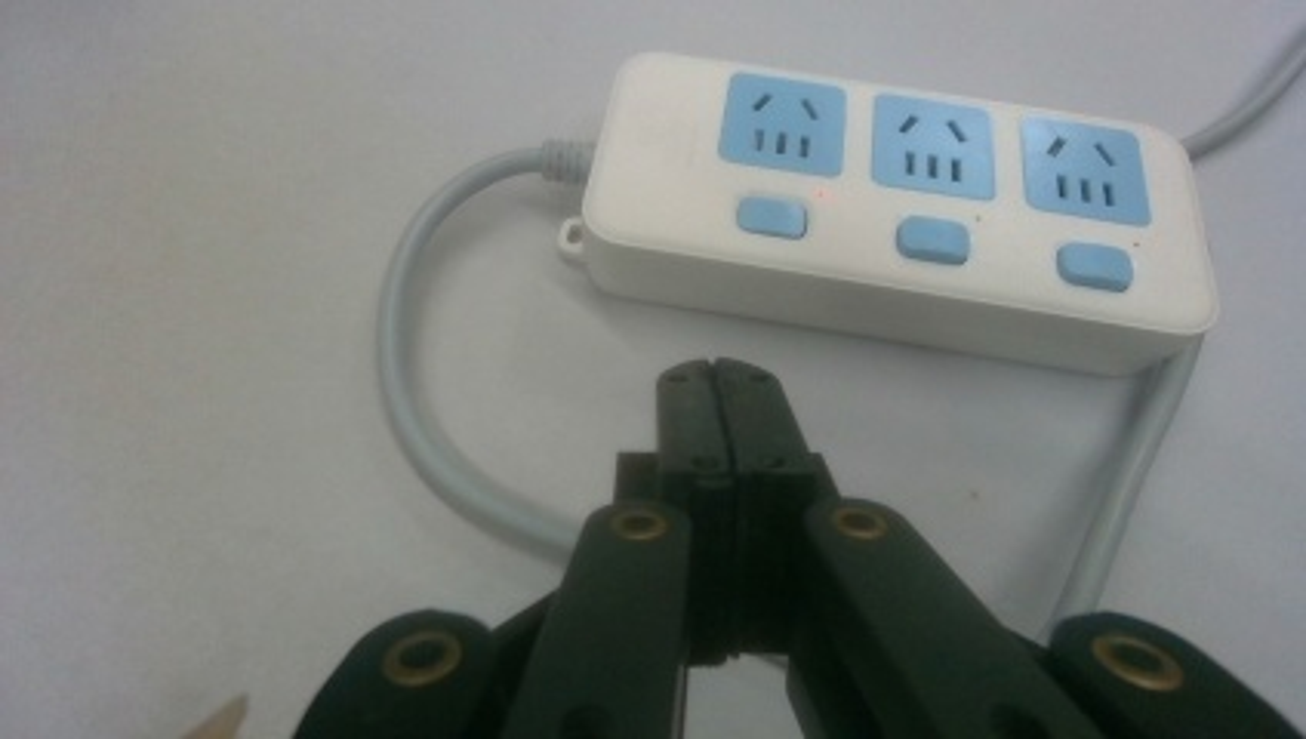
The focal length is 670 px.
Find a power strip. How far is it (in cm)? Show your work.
Position in the image: (977, 226)
Endpoints: (595, 165), (1209, 264)
Size in the image = sqrt((1209 - 595)^2 + (264 - 165)^2) = 622 px
Actual size: about 16.4 cm
Distance = focal length * actual size / size in the image = 670 * 16.4 / 622 = 17.7 cm
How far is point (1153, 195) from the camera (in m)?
0.18
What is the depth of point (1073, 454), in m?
0.18
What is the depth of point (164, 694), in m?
0.15
